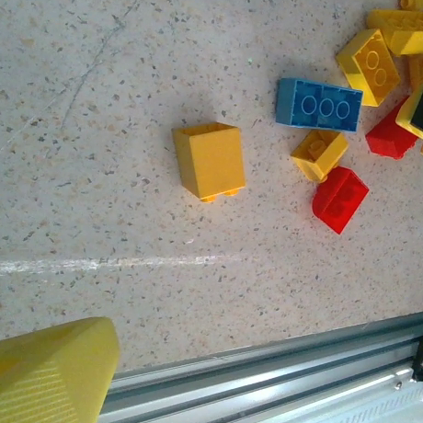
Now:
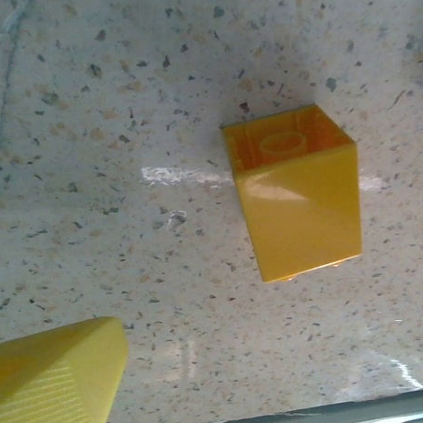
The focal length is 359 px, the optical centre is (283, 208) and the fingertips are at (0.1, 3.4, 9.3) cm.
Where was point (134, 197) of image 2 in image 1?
[124, 165]
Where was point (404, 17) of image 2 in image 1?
[252, 86]
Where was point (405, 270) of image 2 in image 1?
[272, 227]
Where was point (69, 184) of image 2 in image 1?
[90, 154]
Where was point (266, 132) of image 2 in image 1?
[196, 130]
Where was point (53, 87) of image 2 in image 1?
[95, 103]
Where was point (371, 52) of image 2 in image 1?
[240, 100]
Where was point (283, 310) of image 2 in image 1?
[203, 253]
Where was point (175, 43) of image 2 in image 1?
[154, 88]
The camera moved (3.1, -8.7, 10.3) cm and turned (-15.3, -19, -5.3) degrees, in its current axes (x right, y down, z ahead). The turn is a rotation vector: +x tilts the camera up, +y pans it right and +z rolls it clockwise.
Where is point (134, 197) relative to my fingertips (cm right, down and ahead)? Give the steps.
In image 1: (124, 165)
Lens distortion: small
Without the rotation = (124, 165) rotated by (15.3, 19, 5.3) degrees = (255, 60)
Disparity in y = 60 − 197 = -137 px
Pixels from centre = 60 − 208 = -148 px
Depth = (focal length × move down − pixels from centre × move ahead) / disparity = (359 × (-8.7) − (-148) × 10.3) / (-137) = (-3123.3 − (-1524.4)) / (-137) = -1598.9 / (-137) = 11.7 cm
Right of the camera = (x − centre x) × depth / focal length = (134 − 283) × 11.7 / 359 = -4.9 cm
Down from the camera = (y − centre y) × depth / focal length = (197 − 208) × 11.7 / 359 = -0.4 cm
From the fingertips = (right, down, depth) − fingertips = (-4.9, -0.4, 11.7) − (0.1, 3.4, 9.3) = (-5.0, -3.8, 2.4) cm
Between the fingers? no
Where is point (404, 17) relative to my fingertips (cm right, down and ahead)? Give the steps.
In image 1: (252, 86)
Lens distortion: small
Without the rotation = (252, 86) rotated by (15.3, 19, 5.3) degrees = (397, -39)
Disparity in y = -39 − 17 = -56 px
Pixels from centre = -39 − 208 = -247 px
Depth = (focal length × move down − pixels from centre × move ahead) / disparity = (359 × (-8.7) − (-247) × 10.3) / (-56) = (-3123.3 − (-2544.1)) / (-56) = -579.2 / (-56) = 10.3 cm
Right of the camera = (x − centre x) × depth / focal length = (404 − 283) × 10.3 / 359 = 3.5 cm
Down from the camera = (y − centre y) × depth / focal length = (17 − 208) × 10.3 / 359 = -5.5 cm
From the fingertips = (right, down, depth) − fingertips = (3.5, -5.5, 10.3) − (0.1, 3.4, 9.3) = (3.4, -8.9, 1.0) cm
Between the fingers? no
